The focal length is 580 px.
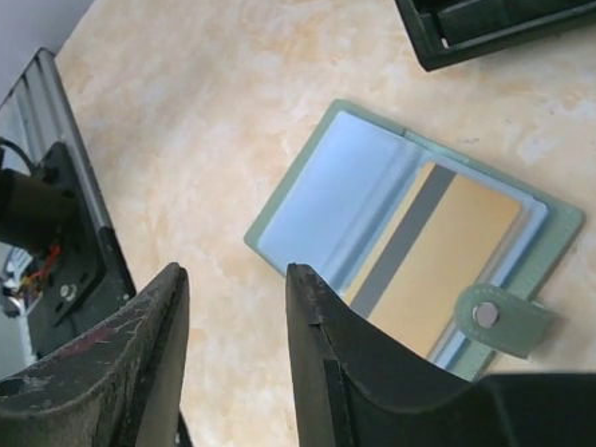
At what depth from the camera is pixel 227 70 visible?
1.432ft

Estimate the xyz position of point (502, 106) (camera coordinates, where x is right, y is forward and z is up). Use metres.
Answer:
(0.098, 0.283, 0.057)

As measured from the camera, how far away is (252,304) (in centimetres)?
34.6

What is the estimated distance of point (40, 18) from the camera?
679 mm

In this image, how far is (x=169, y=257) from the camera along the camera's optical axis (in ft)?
1.34

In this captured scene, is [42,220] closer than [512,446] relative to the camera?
No

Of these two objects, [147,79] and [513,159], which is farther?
[147,79]

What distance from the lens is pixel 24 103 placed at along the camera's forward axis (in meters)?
0.68

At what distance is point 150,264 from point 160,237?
21 millimetres

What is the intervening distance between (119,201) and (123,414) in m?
0.43

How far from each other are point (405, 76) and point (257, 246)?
129 mm

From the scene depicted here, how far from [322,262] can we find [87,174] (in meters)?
0.30

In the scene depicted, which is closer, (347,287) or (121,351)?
(121,351)

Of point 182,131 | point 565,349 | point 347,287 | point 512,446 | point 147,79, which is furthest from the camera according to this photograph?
point 147,79

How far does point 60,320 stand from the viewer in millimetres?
457

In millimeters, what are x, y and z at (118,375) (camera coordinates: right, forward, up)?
(-24, 77, -20)

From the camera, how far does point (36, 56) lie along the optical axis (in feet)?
2.30

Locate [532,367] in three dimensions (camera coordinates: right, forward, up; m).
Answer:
(0.093, 0.240, -0.057)

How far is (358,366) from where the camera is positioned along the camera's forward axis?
0.270 ft

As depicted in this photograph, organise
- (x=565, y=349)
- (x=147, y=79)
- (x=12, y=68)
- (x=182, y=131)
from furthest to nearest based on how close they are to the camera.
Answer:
(x=12, y=68) > (x=147, y=79) > (x=182, y=131) > (x=565, y=349)

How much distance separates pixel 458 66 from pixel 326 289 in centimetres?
22.1

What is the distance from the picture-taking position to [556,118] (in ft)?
0.87

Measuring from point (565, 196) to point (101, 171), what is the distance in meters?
0.39
